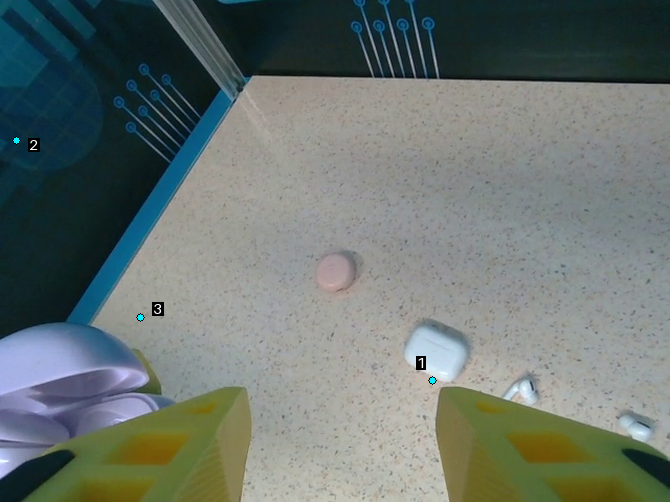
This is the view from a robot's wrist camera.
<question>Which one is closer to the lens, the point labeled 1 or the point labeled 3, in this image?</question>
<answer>The point labeled 1</answer>
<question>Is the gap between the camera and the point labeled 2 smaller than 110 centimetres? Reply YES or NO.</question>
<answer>YES</answer>
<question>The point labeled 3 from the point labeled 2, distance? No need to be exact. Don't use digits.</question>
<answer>Thirty centimetres</answer>
